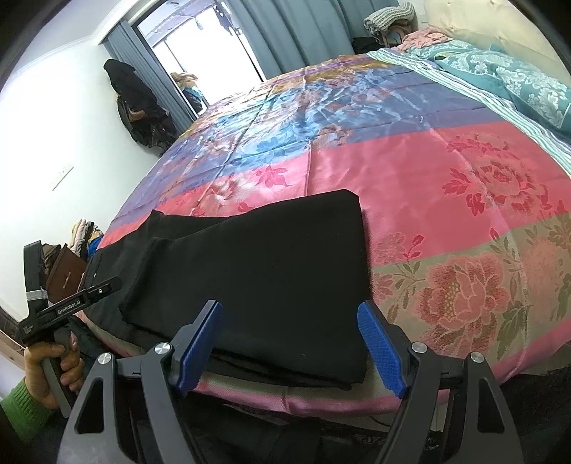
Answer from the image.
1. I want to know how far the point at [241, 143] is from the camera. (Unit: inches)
Estimated at 20.2 inches.
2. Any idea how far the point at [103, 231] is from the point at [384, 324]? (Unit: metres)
Best guess: 2.400 metres.
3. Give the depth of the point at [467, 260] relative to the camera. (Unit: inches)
The depth is 5.6 inches.
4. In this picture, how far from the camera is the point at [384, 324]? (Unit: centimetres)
The point at [384, 324] sits about 8.9 centimetres away.
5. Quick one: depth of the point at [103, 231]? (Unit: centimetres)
I'd estimate 159.9 centimetres.
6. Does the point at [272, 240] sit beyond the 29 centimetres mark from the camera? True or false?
false
